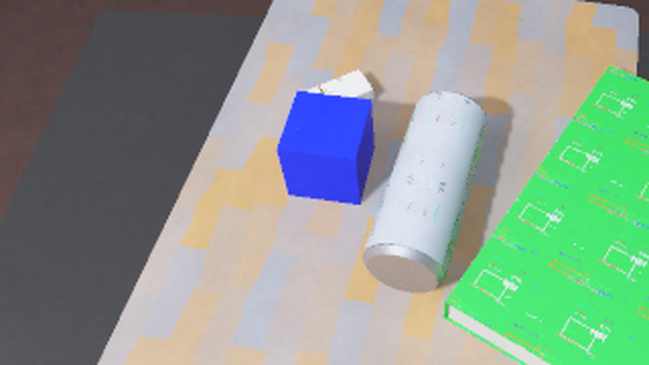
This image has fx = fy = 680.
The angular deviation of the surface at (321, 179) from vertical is 0°.
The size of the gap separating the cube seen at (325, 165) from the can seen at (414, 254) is 2.0 centimetres.
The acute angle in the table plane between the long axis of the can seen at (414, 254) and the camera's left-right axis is 71°.
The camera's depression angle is 54°.
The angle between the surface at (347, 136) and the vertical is 89°.
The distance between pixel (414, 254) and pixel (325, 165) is 9.2 centimetres.
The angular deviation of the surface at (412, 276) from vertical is 0°.
